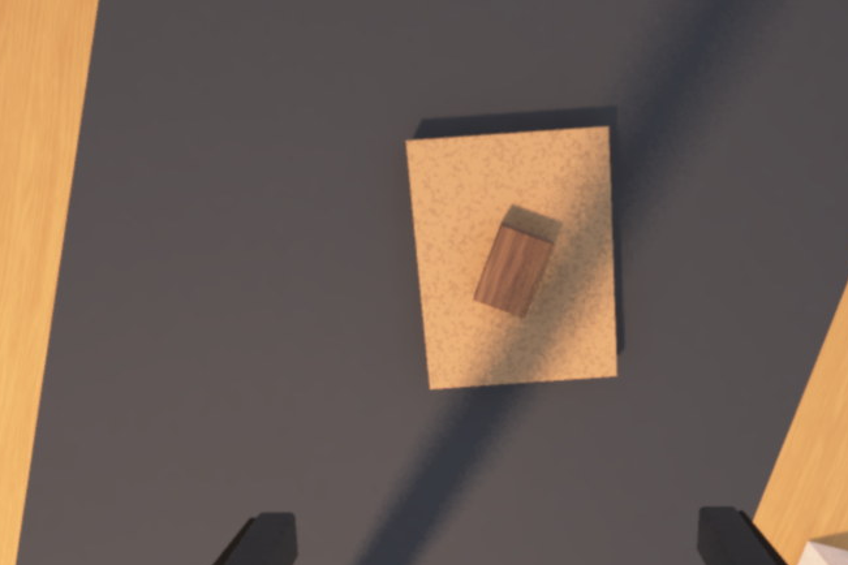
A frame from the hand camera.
Calculate the gripper-frame translation, excluding approach, that aligns the gripper with the box at 464,232. Measure in centimeters. Answer in a sentence.
Adjust 2.4 centimeters left and 3.9 centimeters up.
What's the distance between the gripper's fingertips and the surface at 571,477? Measure in centimeters. Tell me briefly.
39.6 centimeters away.
What is the depth gap between the gripper fingertips and the box at 464,232, along the approach direction only? Measure in centimeters. Tell me briefly.
About 31.6 centimeters.
how far to the block at 513,270 from gripper tips in each direction
Measure in centimeters. Answer in a sentence.
The block at 513,270 is 1.3 centimeters right, 1.3 centimeters up and 29.4 centimeters forward.
How far apart sideways are the gripper tips and the surface at 689,206, and in what direction? Measure in centimeters. Tell me briefly.
Best guess: 15.9 centimeters right.
Report the distance the surface at 689,206 lies ahead of the fingertips along the gripper's heading. Measure in centimeters. Tell me briefly.
34.2 centimeters more.
